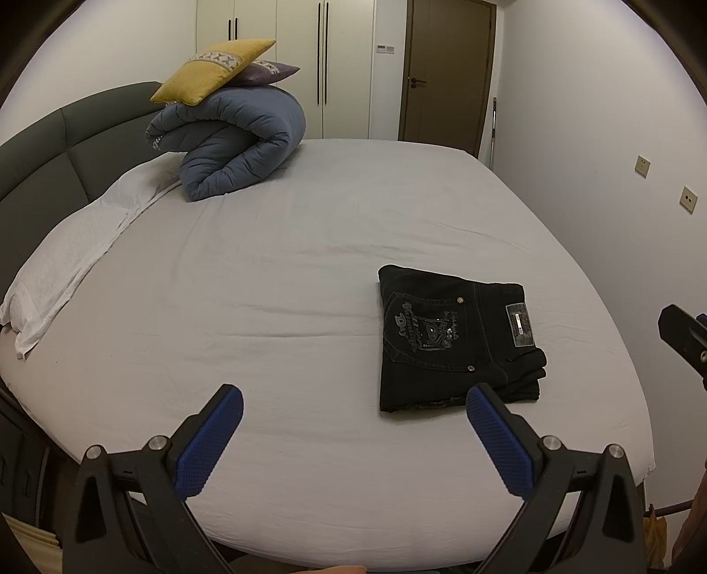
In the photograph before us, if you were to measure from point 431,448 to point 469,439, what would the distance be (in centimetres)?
4.6

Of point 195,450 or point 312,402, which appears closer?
point 195,450

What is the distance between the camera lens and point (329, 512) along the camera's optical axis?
19.9 centimetres

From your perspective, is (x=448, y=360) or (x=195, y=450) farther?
(x=448, y=360)

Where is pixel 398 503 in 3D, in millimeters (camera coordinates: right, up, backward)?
(45, -195, -209)

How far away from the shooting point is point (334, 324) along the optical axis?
0.375 m

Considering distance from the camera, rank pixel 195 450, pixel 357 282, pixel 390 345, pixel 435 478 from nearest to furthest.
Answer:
pixel 195 450 → pixel 435 478 → pixel 390 345 → pixel 357 282

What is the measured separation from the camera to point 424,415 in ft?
0.917

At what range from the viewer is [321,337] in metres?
0.357

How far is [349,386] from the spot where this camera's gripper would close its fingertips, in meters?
0.187

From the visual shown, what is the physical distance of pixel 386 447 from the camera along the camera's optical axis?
0.252m

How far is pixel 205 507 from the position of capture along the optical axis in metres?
0.184

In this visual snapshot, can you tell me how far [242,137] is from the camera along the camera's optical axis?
0.674m

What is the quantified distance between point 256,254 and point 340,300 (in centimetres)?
19.8

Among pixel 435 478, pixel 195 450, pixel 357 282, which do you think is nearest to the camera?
pixel 195 450

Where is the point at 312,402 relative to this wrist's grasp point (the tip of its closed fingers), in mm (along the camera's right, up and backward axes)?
(-45, -79, -158)

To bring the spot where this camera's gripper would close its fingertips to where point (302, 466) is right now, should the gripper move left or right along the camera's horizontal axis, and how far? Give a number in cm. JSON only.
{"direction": "left", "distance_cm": 4.9}

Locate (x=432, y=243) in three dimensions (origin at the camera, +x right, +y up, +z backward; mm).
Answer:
(165, 117, -537)

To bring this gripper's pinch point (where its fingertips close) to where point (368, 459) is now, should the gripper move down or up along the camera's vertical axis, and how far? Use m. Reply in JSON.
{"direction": "down", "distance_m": 0.125}

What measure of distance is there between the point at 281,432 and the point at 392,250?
37.7 centimetres

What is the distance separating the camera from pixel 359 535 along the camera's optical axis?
18.3cm

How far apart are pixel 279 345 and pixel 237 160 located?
2.084 ft

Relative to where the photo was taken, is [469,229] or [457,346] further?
[469,229]

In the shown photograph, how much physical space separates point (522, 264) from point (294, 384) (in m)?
0.516

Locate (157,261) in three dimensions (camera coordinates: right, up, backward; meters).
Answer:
(-0.414, 0.084, -0.471)

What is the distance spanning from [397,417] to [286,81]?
97.88 inches

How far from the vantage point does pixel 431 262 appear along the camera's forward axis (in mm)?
492
